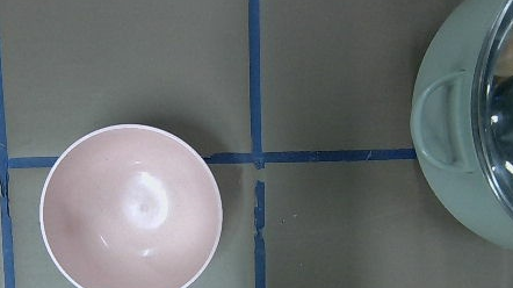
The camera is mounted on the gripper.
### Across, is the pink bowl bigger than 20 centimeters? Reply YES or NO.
NO

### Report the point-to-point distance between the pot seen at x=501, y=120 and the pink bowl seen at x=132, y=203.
approximately 33.5 centimeters

